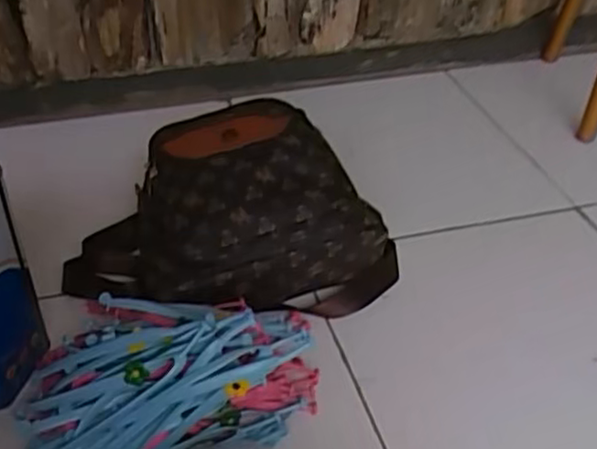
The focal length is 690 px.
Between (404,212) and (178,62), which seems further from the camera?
(404,212)

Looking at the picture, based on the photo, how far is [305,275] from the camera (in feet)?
2.422

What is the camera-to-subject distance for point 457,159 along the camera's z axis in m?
1.241

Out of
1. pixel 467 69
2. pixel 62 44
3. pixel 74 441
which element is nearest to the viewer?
pixel 74 441

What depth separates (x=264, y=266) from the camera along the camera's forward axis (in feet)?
2.348

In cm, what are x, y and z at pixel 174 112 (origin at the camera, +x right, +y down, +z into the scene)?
(-20.0, -18.0, 109.5)

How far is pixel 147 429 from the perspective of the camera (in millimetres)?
605

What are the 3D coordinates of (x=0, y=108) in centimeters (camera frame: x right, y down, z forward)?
(-45.3, -17.7, 101.2)

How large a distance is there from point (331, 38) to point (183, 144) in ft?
1.456

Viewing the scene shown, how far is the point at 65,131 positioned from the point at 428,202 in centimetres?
62.8

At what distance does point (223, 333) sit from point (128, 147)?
542 mm

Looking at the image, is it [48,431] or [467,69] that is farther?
[467,69]

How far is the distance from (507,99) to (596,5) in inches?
8.14

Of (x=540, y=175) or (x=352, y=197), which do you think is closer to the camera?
(x=352, y=197)

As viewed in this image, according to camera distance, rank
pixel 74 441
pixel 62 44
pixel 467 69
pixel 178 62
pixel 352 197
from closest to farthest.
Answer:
pixel 74 441 → pixel 352 197 → pixel 62 44 → pixel 178 62 → pixel 467 69

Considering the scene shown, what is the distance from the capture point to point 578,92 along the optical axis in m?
1.218

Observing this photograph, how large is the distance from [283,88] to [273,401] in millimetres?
599

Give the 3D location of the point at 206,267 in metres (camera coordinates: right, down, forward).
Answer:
(-0.095, 0.044, 0.707)

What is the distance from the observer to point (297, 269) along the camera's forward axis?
730mm

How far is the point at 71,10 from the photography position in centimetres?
98.1

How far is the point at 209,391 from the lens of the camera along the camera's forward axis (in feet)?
1.977

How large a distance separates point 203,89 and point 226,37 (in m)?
0.089

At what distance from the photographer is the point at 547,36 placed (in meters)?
1.232
